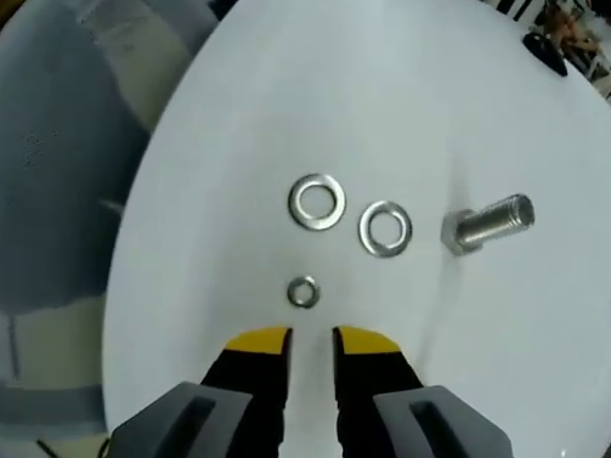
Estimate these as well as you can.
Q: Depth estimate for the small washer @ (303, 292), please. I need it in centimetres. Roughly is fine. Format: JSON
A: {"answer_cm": 15}
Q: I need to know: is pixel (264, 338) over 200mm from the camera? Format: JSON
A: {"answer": false}
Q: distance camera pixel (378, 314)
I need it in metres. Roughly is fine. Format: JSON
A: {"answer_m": 0.15}
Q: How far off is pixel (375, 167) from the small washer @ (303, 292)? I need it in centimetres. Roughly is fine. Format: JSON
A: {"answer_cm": 9}
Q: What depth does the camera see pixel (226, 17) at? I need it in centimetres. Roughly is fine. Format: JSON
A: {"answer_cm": 20}
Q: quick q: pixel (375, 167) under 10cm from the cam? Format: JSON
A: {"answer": false}
